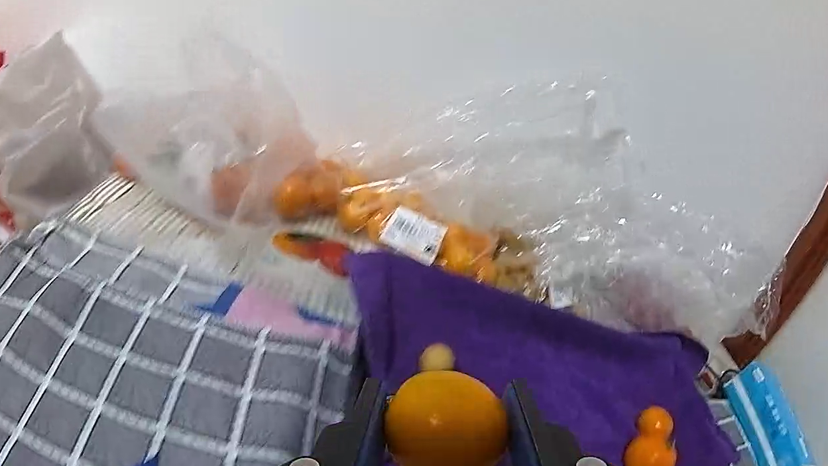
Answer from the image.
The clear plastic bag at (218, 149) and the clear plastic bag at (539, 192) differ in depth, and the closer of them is the clear plastic bag at (218, 149).
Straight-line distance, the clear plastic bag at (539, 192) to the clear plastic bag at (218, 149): thirty centimetres.
